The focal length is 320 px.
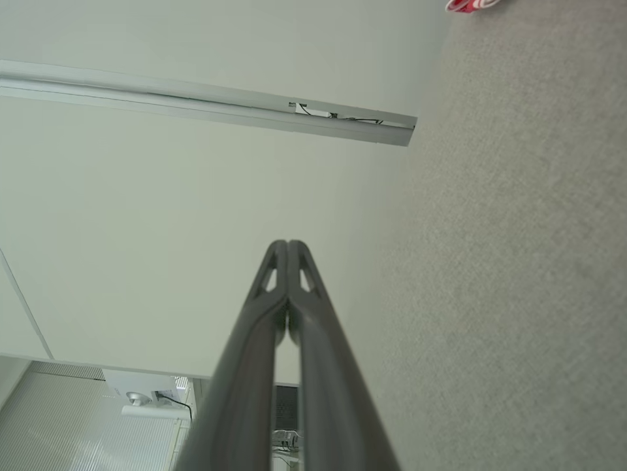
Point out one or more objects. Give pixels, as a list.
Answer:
- garment (469,4)

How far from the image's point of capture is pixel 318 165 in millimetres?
715

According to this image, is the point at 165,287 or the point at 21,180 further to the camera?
the point at 165,287

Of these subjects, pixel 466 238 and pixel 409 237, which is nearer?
pixel 466 238

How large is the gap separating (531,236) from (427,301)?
0.114 m

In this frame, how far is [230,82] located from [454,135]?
0.479 meters

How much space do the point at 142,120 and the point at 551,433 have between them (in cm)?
74.7

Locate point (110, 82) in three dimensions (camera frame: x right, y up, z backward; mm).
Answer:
(-399, 301, -592)

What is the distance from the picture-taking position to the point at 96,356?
43.80 inches

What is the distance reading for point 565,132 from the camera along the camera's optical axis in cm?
16.7

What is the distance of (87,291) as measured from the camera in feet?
3.019

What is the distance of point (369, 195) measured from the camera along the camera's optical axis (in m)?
0.767

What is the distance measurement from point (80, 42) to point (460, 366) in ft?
2.497

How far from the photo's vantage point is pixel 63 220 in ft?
2.522

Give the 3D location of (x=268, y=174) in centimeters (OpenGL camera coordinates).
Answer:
(-10.4, 14.0, -72.2)

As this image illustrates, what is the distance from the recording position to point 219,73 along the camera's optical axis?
59.1 centimetres

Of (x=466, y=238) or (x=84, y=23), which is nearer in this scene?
(x=466, y=238)

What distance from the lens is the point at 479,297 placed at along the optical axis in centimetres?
21.6
